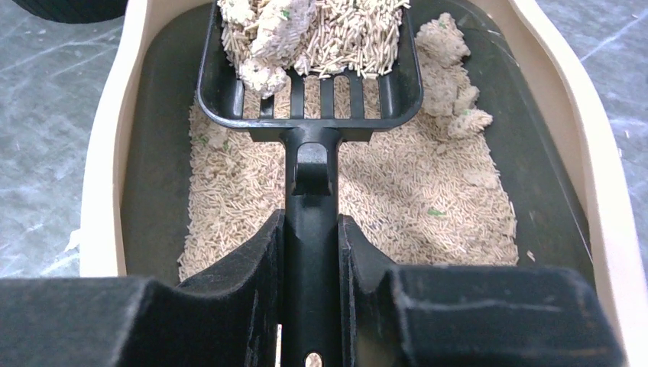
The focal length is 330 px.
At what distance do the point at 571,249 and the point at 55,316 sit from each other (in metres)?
0.213

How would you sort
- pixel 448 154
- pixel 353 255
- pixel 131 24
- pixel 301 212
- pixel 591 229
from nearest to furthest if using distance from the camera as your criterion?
pixel 353 255 → pixel 301 212 → pixel 591 229 → pixel 131 24 → pixel 448 154

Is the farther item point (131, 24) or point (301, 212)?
point (131, 24)

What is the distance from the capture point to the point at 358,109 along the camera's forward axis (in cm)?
16.6

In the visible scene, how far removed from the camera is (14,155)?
0.268m

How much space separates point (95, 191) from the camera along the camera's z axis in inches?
5.73

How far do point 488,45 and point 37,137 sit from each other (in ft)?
1.185

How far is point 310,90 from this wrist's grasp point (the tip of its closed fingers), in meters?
0.070

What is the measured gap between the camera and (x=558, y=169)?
7.21 inches

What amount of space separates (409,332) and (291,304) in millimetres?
91

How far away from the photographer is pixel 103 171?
148mm

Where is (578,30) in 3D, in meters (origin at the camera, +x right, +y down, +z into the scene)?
(0.245, -0.149, 0.323)

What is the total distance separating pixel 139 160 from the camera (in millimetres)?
177

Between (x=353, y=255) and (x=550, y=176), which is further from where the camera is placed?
(x=550, y=176)

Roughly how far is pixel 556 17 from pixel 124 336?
0.425 metres

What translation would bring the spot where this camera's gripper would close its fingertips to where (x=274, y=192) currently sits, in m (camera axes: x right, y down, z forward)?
(-0.035, -0.011, 0.092)

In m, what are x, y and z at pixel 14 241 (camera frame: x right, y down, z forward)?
(-0.233, 0.044, 0.242)

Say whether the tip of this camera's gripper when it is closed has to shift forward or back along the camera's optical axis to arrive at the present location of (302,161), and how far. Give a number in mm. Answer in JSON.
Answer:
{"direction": "back", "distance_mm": 27}

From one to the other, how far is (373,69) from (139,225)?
0.489 feet

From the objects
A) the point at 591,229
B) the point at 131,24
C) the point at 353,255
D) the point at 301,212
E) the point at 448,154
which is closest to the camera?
the point at 353,255

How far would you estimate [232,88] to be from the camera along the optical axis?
0.171m

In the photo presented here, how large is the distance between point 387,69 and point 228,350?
0.157m

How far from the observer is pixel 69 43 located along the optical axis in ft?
1.017

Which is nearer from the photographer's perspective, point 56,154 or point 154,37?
point 154,37

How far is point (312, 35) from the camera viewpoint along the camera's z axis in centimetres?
17.3

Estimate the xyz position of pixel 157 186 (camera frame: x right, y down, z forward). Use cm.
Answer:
(-10.5, 0.3, 20.0)

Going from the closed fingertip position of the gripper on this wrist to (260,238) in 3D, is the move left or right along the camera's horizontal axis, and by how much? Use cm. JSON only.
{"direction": "left", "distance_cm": 1.8}
